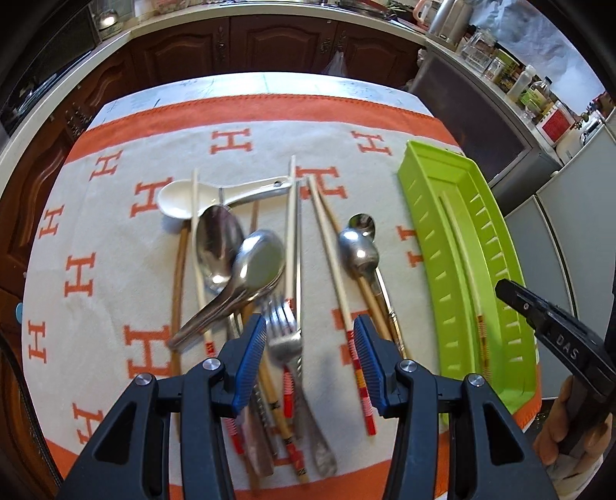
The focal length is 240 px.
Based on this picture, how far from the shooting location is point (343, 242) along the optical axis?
20.2 cm

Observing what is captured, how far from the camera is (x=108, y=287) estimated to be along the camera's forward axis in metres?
0.156

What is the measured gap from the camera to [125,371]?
0.135 m

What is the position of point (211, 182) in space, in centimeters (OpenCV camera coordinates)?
(-9.4, -7.7, 21.2)

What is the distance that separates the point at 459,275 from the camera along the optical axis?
6.35 inches

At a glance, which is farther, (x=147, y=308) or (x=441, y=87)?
(x=441, y=87)

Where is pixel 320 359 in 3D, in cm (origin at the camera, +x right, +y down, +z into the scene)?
(1.0, 7.4, 16.8)

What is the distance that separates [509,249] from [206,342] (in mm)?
313

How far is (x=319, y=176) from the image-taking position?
0.769 feet

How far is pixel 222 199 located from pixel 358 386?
0.650 feet

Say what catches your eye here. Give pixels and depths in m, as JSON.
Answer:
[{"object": "white ceramic spoon", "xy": [181, 200], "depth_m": 0.181}, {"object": "fork", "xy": [283, 331], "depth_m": 0.157}, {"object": "tray", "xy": [419, 215], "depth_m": 0.218}, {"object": "knife", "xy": [298, 269], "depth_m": 0.190}]

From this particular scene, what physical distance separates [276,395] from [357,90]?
1.528ft

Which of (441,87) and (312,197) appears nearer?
(312,197)

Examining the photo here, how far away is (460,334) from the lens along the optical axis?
0.506 feet

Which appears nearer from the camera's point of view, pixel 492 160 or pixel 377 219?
pixel 377 219

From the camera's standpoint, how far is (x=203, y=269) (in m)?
0.163

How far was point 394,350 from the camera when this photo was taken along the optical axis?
3.29 inches

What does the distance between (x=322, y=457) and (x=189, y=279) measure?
178 mm
